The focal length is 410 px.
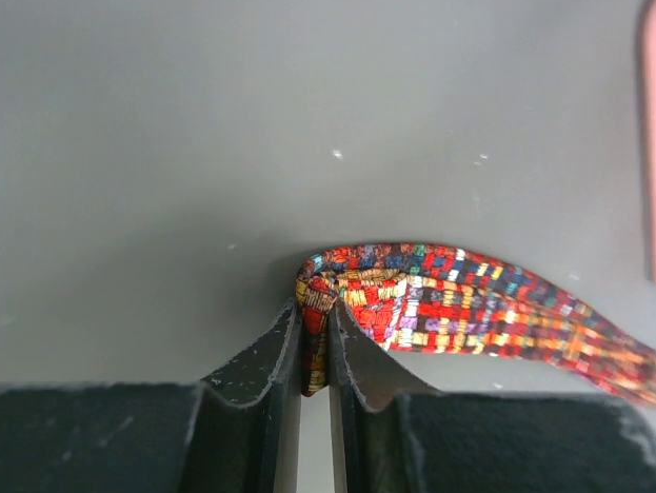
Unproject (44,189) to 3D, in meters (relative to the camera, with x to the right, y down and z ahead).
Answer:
(-0.071, -0.014, 0.102)

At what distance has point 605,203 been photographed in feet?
1.025

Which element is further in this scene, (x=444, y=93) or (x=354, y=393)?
(x=444, y=93)

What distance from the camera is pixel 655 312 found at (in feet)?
1.463

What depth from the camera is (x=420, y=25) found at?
167 millimetres

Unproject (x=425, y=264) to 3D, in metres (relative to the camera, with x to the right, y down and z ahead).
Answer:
(0.045, 0.009, 0.192)

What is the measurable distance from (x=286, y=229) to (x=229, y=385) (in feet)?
0.261

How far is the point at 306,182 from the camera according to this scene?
0.148 m

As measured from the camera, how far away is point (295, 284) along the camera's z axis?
0.152 m

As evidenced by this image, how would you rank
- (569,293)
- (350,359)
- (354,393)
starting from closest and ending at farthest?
1. (354,393)
2. (350,359)
3. (569,293)

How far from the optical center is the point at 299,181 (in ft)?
0.480

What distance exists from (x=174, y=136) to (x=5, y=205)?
45 millimetres

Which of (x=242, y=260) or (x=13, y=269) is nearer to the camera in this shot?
(x=13, y=269)

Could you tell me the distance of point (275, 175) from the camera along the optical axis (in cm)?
14.0

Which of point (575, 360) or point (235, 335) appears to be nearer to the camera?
point (235, 335)

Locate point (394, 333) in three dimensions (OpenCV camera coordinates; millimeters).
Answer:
(30, 39, 186)

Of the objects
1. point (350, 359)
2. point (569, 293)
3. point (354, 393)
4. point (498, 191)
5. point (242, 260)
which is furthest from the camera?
point (569, 293)

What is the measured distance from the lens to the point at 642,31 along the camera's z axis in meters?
0.285

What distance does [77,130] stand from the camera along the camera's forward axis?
0.342 ft

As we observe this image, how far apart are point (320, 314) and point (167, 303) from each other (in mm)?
48

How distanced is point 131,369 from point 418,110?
146 millimetres

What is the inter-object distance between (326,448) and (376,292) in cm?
7.3

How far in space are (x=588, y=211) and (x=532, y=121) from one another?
0.108 meters
